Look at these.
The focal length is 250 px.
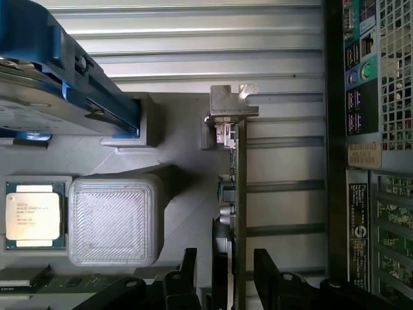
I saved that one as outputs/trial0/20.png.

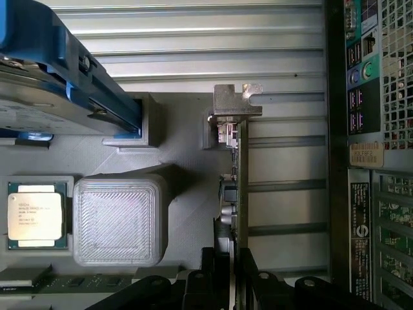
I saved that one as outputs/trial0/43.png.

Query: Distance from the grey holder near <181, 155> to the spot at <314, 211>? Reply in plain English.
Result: That's roughly 12.9 cm.
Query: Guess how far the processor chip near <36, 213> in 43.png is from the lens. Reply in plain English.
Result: Depth: 19.7 cm.
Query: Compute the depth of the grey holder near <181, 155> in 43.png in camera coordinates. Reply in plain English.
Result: 21.7 cm, roughly.
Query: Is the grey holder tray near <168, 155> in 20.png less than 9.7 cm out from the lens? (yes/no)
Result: No.
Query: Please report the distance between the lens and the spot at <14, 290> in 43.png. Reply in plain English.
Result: About 18.8 cm.
